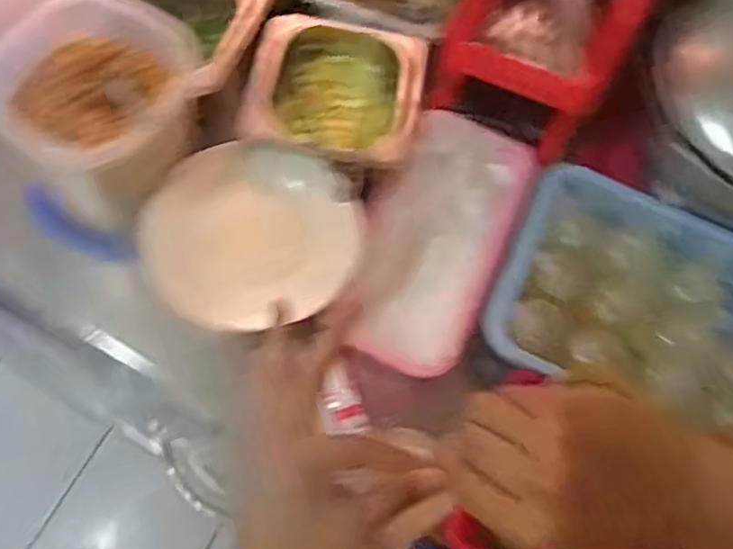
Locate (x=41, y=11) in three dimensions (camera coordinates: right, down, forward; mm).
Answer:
(-294, -238, 583)

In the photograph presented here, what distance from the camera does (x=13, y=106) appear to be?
57.6cm

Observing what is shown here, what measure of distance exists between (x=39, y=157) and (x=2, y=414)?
3.393 feet

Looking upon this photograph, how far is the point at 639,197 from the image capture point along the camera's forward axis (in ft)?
2.344

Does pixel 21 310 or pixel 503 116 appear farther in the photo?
pixel 21 310

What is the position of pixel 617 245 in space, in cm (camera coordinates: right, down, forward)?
(23.0, -3.1, 69.3)

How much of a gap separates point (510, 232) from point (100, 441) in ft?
3.442

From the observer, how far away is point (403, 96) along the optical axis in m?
0.707

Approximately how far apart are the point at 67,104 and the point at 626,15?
0.568 meters

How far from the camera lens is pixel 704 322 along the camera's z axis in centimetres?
68.5

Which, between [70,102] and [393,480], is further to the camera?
[70,102]

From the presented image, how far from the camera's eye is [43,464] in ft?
4.698

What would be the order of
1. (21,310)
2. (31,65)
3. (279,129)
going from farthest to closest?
(21,310)
(279,129)
(31,65)

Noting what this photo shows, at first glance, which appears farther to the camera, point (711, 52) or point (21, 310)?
point (21, 310)

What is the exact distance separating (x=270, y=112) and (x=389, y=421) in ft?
1.032

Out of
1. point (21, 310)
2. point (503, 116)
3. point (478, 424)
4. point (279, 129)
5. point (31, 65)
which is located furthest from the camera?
point (21, 310)

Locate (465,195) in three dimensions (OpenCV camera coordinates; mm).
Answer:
(96, -83, 725)

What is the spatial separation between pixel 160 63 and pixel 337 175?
194 millimetres

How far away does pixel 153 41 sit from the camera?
23.97 inches

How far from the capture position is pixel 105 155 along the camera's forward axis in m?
0.602

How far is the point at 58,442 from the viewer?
56.05 inches

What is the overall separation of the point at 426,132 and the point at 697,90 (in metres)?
0.266

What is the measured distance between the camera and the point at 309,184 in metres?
0.650
